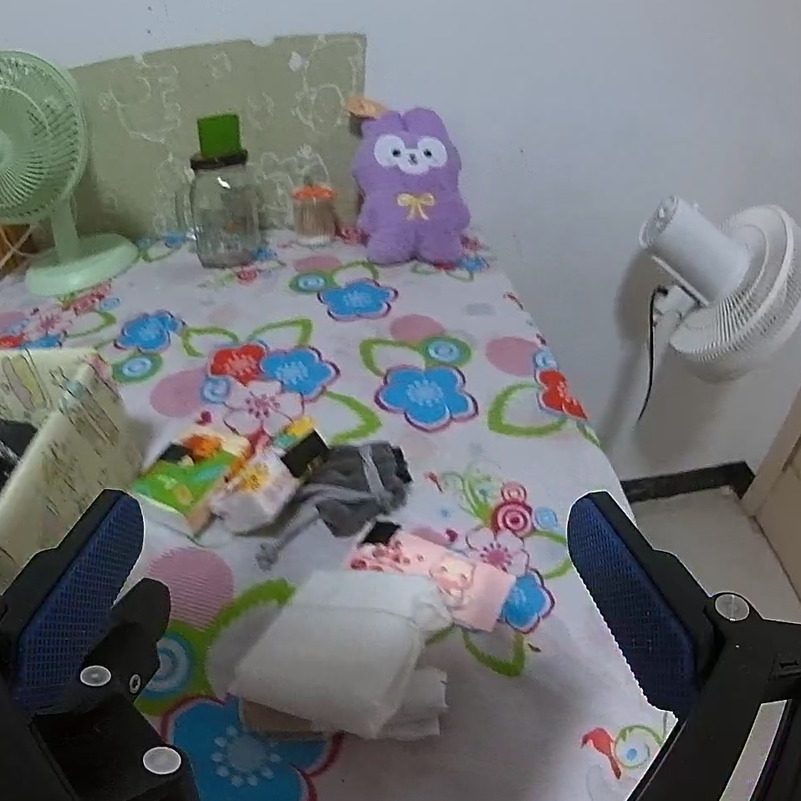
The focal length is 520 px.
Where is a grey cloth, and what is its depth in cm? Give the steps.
Pixel: (359, 483)
Endpoints: (310, 477), (348, 536)
Size in the image = √((348 − 310)² + (536 − 477)²) = 70 px
Physical size ≈ 4.2 cm
Distance from the camera = focal length × physical size / size in the image = 520 × 4.2 / 70 = 31.2 cm
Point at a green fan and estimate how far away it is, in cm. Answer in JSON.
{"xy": [12, 136], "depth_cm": 43.7}
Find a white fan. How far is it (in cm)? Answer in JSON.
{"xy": [745, 279], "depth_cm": 55.5}
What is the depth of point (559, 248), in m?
0.768
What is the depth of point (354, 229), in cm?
72.9
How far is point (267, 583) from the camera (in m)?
0.263
